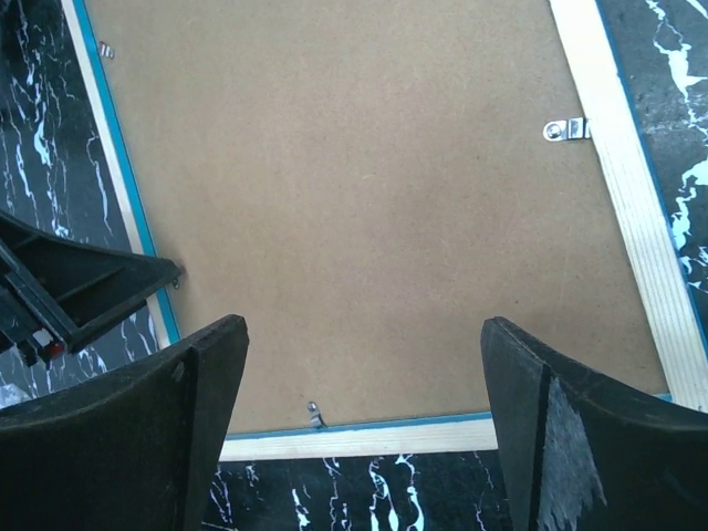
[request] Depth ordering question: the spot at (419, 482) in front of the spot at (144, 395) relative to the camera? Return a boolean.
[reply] False
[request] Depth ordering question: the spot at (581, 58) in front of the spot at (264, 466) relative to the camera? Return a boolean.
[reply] True
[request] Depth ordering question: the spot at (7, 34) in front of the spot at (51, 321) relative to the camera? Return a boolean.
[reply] False
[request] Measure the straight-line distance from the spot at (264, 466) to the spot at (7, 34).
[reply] 47.5 cm
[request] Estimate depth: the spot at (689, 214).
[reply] 17.4 cm
